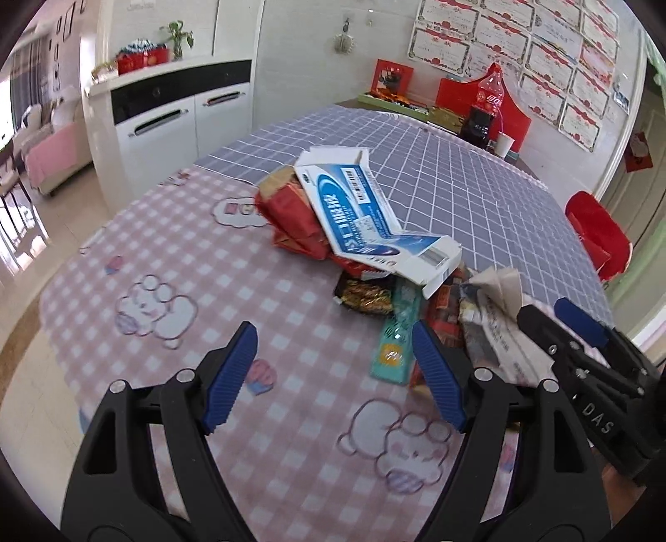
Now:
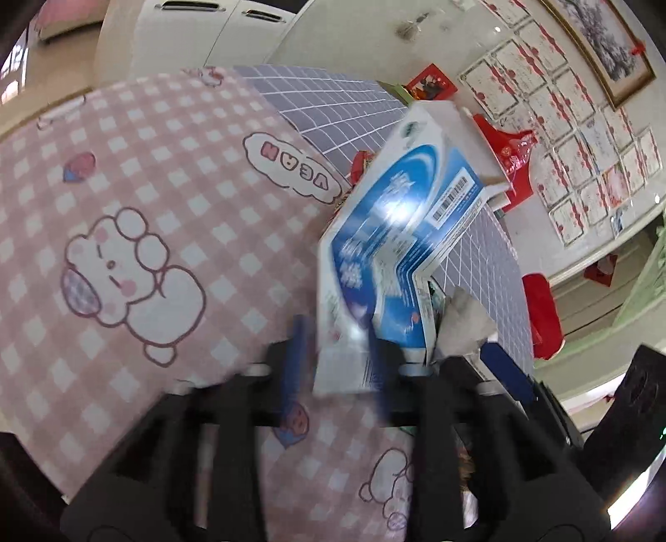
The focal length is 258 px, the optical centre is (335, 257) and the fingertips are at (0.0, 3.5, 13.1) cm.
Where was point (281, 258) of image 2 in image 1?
[246, 271]
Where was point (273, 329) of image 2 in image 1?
[241, 314]
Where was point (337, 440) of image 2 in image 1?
[304, 389]
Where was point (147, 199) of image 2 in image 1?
[157, 266]
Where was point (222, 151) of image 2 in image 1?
[197, 224]
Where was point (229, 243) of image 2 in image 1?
[209, 273]
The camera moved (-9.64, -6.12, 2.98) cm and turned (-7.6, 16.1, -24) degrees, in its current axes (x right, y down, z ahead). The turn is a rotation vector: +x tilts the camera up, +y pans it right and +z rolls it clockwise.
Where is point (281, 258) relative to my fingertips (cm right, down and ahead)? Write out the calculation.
Same point in image 1: (246, 271)
Lens distortion: small
Without the rotation = (246, 271) rotated by (7.6, -16.1, 24) degrees = (164, 176)
Shift in x = 164 - 281 = -117 px
Pixels from centre = 164 - 335 = -171 px
Depth = (focal length * move right - pixels from centre * move ahead) / shift = (258 * (-9.64) - (-171) * 2.98) / (-117) = (-2487.12 - (-509.58)) / (-117) = -1977.54 / (-117) = 16.9 cm
Right of the camera = (x - centre x) * depth / focal length = (281 - 335) * 16.9 / 258 = -3.5 cm
Down from the camera = (y - centre y) * depth / focal length = (258 - 257) * 16.9 / 258 = 0.1 cm
From the fingertips = (right, down, depth) - fingertips = (-3.5, 0.1, 16.9) - (0.0, 3.5, 13.1) = (-3.5, -3.4, 3.8) cm
Between the fingers? no
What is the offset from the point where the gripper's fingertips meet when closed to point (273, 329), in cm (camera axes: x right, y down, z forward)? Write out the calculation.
Same point in image 1: (241, 314)
Lens distortion: small
Without the rotation = (241, 314) rotated by (7.6, -16.1, 24) degrees = (139, 220)
Shift in x = 139 - 273 = -134 px
Pixels from centre = 139 - 335 = -196 px
Depth = (focal length * move right - pixels from centre * move ahead) / shift = (258 * (-9.64) - (-196) * 2.98) / (-134) = (-2487.12 - (-584.08)) / (-134) = -1903.04 / (-134) = 14.2 cm
Right of the camera ≈ -3.6 cm
Down from the camera ≈ 4.2 cm
From the fingertips = (right, down, depth) - fingertips = (-3.6, 4.2, 14.2) - (0.0, 3.5, 13.1) = (-3.6, 0.7, 1.1) cm
Between the fingers? maybe
